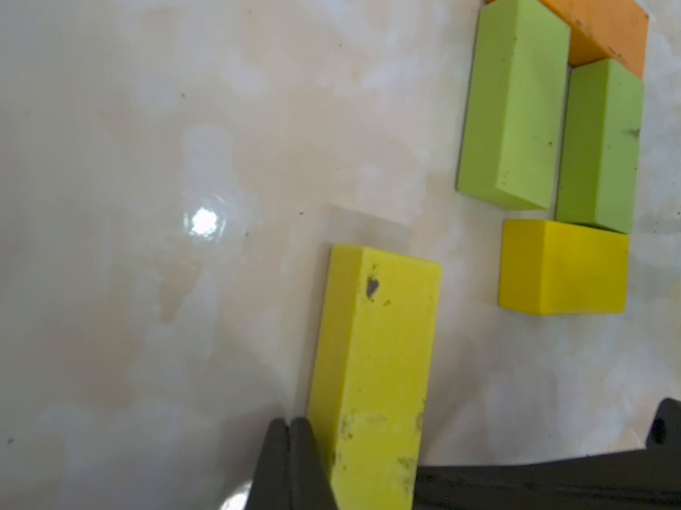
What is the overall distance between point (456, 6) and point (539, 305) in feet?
0.313

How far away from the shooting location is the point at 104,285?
0.074m

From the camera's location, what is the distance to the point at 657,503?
10.5 centimetres

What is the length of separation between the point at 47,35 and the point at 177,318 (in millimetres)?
58

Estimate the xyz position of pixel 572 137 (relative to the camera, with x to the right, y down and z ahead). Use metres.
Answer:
(0.091, -0.045, 0.165)

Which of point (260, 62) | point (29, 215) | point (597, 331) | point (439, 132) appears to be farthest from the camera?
point (597, 331)

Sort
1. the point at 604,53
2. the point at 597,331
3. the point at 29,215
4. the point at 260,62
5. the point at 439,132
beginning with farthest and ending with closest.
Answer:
the point at 597,331 > the point at 604,53 > the point at 439,132 > the point at 260,62 > the point at 29,215

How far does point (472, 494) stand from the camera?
0.107m

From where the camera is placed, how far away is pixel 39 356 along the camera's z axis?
6.8cm

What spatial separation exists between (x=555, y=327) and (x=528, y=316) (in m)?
0.020

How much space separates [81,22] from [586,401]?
0.737 ft

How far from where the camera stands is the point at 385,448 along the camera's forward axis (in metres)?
0.097

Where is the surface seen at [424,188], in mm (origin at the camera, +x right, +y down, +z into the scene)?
(25, -20, 124)

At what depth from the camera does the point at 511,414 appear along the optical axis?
0.158m

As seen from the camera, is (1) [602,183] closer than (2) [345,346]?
No

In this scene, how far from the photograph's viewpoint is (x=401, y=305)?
0.097 meters

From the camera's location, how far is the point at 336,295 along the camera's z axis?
0.097 metres

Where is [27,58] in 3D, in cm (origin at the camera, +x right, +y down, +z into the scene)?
(-5.8, -3.4, 6.2)

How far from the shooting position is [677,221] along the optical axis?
9.48 inches

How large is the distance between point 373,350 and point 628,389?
0.606 feet

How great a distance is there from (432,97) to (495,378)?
95 mm

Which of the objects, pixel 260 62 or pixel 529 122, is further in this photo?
pixel 529 122

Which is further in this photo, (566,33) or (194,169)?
(566,33)
